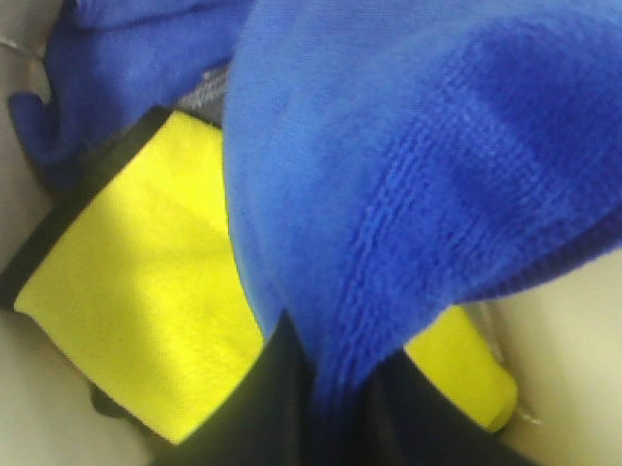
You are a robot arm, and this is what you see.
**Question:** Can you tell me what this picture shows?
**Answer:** A gripper's dark fingers are pinching a fuzzy blue cloth above a bright yellow item with a black edge, with more blue fabric behind it, all against a pale background.

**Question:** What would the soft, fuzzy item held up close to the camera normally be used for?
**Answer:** A soft cloth like that is normally used for wiping or drying things.

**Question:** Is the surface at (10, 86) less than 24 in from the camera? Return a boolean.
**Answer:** true

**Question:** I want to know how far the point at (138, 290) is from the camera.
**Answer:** approximately 9.6 in

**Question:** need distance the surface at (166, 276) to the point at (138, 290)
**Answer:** approximately 0.6 in

